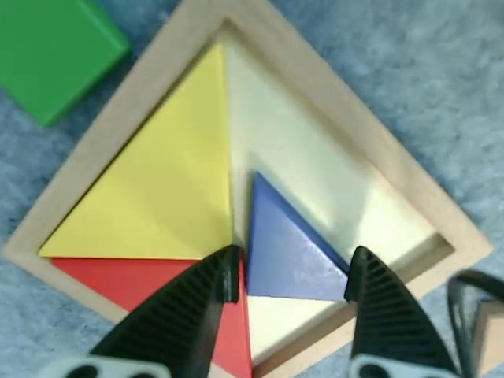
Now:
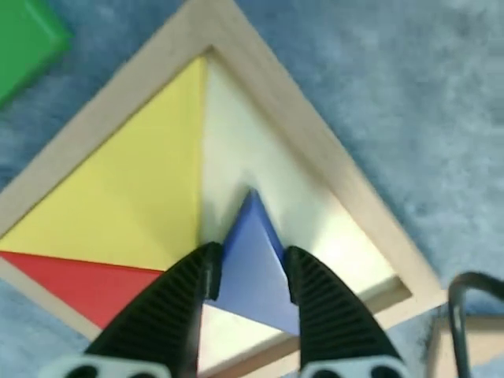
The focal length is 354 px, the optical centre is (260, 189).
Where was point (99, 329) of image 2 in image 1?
hidden
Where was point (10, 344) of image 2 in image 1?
[56, 344]
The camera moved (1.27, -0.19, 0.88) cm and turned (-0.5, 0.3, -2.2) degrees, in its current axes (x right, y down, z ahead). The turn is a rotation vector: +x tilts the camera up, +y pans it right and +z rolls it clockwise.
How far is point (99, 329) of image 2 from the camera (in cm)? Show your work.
Same point in image 1: hidden, so can't triangulate
Estimated depth ≈ 13.6 cm
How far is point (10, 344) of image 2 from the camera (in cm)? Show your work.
Same point in image 1: (56, 344)
Lens distortion: small
Without the rotation = (56, 344) rotated by (0.5, -0.3, 2.2) degrees = (49, 333)
Parallax in x = 49 − 10 = 39 px
Pixels from centre = 49 − 260 = -211 px
Depth = (focal length × move right − pixels from centre × move ahead) ÷ parallax = (354 × 1.27 − (-211) × 0.88) ÷ 39 = (449.58 − (-185.68)) ÷ 39 = 635.26 ÷ 39 = 16.3 cm
